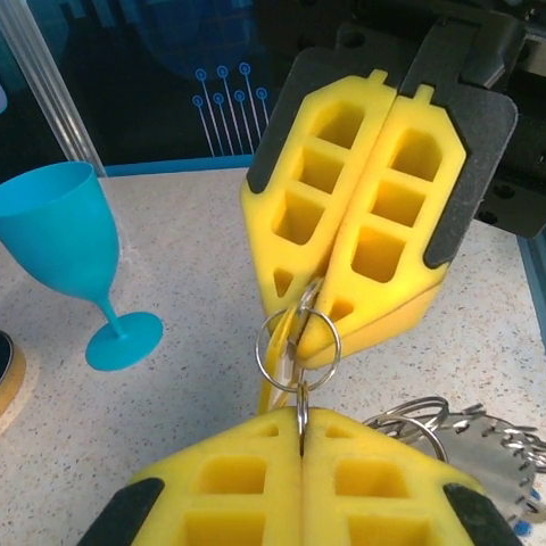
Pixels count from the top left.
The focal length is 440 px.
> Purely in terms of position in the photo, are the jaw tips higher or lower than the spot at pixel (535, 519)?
Higher.
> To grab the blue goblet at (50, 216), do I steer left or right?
Left.
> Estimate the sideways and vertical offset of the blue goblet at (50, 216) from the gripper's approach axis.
Left 172 mm, then down 29 mm.
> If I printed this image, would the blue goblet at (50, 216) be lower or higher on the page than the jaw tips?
Higher.
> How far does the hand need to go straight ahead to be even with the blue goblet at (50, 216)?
213 mm.
